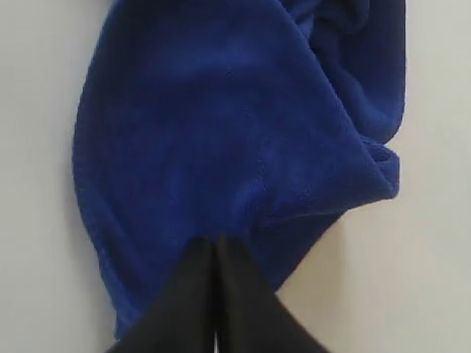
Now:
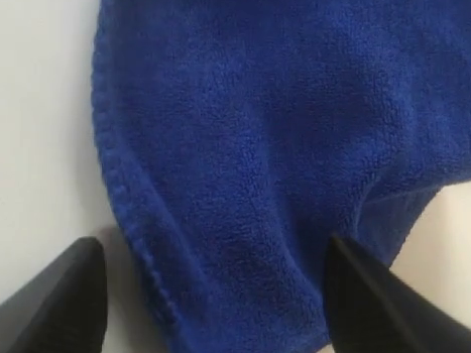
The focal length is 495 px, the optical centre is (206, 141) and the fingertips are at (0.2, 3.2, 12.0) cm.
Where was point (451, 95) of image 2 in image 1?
[303, 156]
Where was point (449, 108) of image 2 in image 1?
[303, 164]
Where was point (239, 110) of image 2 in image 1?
[169, 166]
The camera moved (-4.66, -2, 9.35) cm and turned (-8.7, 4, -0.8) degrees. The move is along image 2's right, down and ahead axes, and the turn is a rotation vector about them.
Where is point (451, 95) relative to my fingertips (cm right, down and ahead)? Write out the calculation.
Match in image 1: (303, 156)
Lens distortion: small
Corrected for the turn = (303, 156) rotated by (8.7, -4, 0.8) degrees = (268, 82)
Shift in x = 268 - 451 = -183 px
Pixels from centre = 268 - 206 = 62 px
Depth = (focal length · move right - pixels from centre · move ahead) / shift = (495 · (-4.66) - 62 · 9.35) / (-183) = (-2306.7 - 579.7) / (-183) = -2886.4 / (-183) = 15.8 cm
Right of the camera = (x - centre x) · depth / focal length = (451 - 206) · 15.8 / 495 = 7.8 cm
Down from the camera = (y - centre y) · depth / focal length = (95 - 141) · 15.8 / 495 = -1.5 cm
Offset = (right, down, depth) - fingertips = (7.8, -1.5, 15.8) - (0.2, 3.2, 12.0) = (7.6, -4.7, 3.8) cm
Would closing now pinch that exact spot? no
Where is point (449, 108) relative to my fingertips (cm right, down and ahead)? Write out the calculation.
Match in image 1: (303, 164)
Lens distortion: small
Corrected for the turn = (303, 164) rotated by (8.7, -4, 0.8) degrees = (268, 90)
Shift in x = 268 - 449 = -181 px
Pixels from centre = 268 - 206 = 62 px
Depth = (focal length · move right - pixels from centre · move ahead) / shift = (495 · (-4.66) - 62 · 9.35) / (-181) = (-2306.7 - 579.7) / (-181) = -2886.4 / (-181) = 15.9 cm
Right of the camera ≈ 7.7 cm
Down from the camera ≈ -1.1 cm
Offset = (right, down, depth) - fingertips = (7.7, -1.1, 15.9) - (0.2, 3.2, 12.0) = (7.5, -4.3, 3.9) cm
Would closing now pinch that exact spot? no
